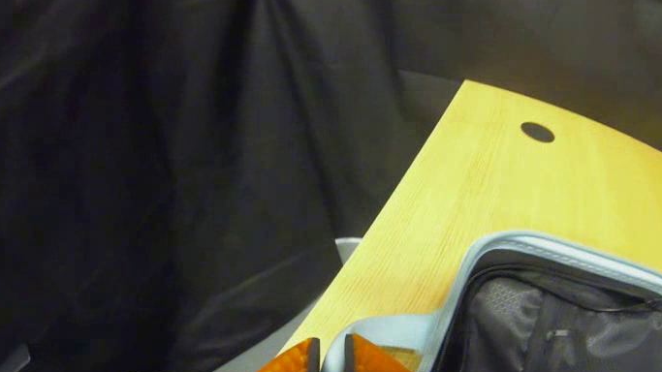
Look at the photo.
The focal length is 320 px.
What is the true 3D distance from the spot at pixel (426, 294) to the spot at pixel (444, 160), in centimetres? From the spot at pixel (426, 294) to the spot at pixel (444, 160) it is 15.5cm.
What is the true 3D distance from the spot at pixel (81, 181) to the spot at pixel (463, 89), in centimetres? From the spot at pixel (81, 181) to the spot at pixel (463, 89) it is 60.9cm.
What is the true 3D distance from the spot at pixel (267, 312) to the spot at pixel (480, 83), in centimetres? From the spot at pixel (267, 312) to the spot at pixel (480, 83) it is 73.2cm.
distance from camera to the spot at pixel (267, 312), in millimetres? The estimated depth of the spot at pixel (267, 312) from the camera is 708mm.
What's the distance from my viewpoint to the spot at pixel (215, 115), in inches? The distance from the camera to the spot at pixel (215, 115) is 21.1in.
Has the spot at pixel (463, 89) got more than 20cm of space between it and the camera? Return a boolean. True
